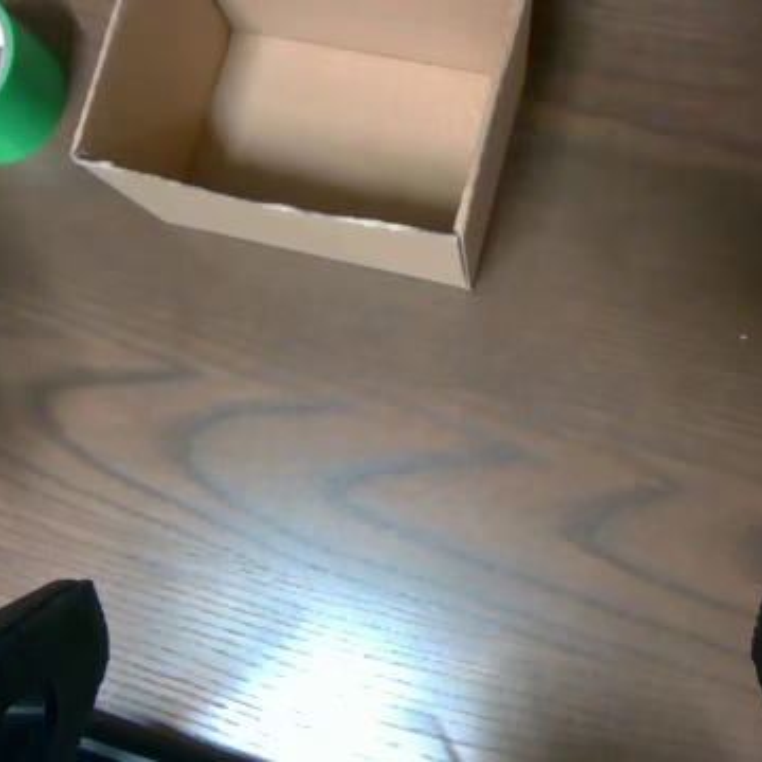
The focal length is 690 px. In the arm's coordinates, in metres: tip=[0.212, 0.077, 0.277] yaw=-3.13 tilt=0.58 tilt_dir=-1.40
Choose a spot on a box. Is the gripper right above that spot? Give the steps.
Box: pixel (297, 119)
Going straight down, the gripper lands at: (482, 513)
Gap right in the picture ≈ -0.110 m
Gap up in the picture ≈ 0.235 m
Picture right, in the arm's axes = (cos(yaw), sin(yaw)) = (cos(-3.13), sin(-3.13)) = (-1.000, -0.012)
Picture up, in the arm's axes = (-sin(yaw), cos(yaw)) = (0.012, -1.000)
Move = gap right × picture right + gap up × picture up = -0.110 × (-1.000, -0.012) + 0.235 × (0.012, -1.000) = (0.113, -0.234) m
New position = tip + move = (0.212, 0.077) + (0.113, -0.234) = (0.325, -0.157) m
Length of the move = √(0.113² + (-0.234)²) = 0.260 m
Lined up (within 0.02 m)? 0.260 ≥ 0.02, so no
